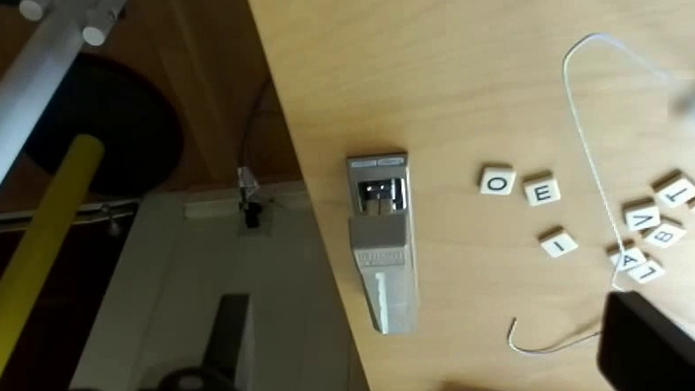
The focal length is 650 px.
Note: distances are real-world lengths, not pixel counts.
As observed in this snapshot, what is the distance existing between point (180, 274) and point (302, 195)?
324mm

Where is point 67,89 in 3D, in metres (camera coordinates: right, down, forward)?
(-0.563, -0.214, 1.297)

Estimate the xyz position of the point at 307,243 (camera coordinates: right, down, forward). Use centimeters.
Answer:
(-8.6, 10.3, 140.0)

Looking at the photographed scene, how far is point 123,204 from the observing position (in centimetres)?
153.2

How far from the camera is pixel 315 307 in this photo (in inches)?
50.60

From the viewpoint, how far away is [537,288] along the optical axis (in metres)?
0.49

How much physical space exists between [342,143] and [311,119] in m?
0.03

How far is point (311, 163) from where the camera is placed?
0.42 m

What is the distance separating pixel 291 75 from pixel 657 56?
19.2 cm

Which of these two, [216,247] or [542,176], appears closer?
[542,176]

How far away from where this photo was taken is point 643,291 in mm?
488

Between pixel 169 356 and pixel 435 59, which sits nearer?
pixel 435 59

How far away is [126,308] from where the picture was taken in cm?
132.0

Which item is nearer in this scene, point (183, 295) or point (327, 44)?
point (327, 44)

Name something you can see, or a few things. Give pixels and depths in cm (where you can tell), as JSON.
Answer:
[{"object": "thin pale wire hanger", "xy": [586, 144]}, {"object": "brown wooden table", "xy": [427, 35], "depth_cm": 34.8}, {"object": "grey oblong stapler", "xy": [381, 253], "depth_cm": 38.8}]

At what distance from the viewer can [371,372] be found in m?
0.60

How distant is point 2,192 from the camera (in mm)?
1552

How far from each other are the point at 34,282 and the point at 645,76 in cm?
108.8
